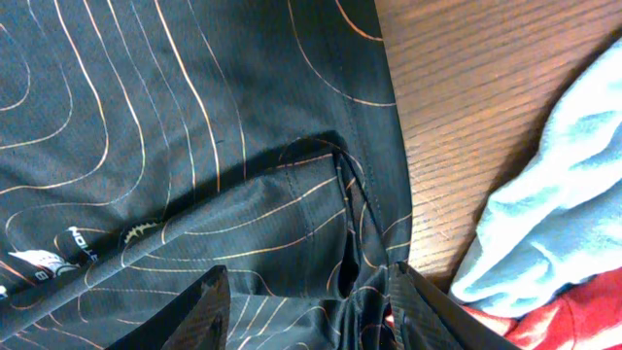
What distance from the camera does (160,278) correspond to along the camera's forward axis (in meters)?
0.160

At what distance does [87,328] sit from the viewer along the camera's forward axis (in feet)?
0.574

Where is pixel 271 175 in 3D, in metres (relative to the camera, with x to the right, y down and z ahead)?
(-0.015, 0.001, 0.134)

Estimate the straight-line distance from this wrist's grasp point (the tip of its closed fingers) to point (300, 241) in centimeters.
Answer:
5.2

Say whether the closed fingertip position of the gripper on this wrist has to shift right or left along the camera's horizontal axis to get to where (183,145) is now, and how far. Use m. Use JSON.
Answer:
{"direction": "left", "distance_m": 0.052}

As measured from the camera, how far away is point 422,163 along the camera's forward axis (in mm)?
136

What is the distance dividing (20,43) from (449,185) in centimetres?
17.7

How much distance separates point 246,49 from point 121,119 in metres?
0.058

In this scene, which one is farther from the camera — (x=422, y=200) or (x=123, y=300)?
(x=123, y=300)

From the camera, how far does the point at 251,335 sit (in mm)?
176

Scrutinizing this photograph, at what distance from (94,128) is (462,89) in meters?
0.147

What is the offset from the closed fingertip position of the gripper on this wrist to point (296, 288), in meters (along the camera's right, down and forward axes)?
(-0.005, 0.022, 0.061)

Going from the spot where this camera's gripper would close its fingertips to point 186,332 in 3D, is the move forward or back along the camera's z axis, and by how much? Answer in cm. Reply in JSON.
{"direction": "back", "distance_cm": 3.2}

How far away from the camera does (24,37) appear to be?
112mm

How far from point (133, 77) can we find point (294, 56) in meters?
0.062

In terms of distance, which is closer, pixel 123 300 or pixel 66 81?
pixel 66 81

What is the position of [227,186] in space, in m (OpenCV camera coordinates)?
(-0.035, 0.005, 0.139)

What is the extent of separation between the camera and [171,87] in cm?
12.0

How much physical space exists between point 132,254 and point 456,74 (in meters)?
0.159

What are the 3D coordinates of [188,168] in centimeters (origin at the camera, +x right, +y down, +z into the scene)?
(-5.2, -0.2, 13.5)

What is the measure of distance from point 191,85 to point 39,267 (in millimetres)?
128

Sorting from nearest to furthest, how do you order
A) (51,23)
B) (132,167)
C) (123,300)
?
(51,23) < (132,167) < (123,300)

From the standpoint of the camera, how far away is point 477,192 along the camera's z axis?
143 millimetres

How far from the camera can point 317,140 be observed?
0.428 ft

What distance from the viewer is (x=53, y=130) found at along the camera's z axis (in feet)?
0.416

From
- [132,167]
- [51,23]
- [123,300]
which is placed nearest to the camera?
[51,23]
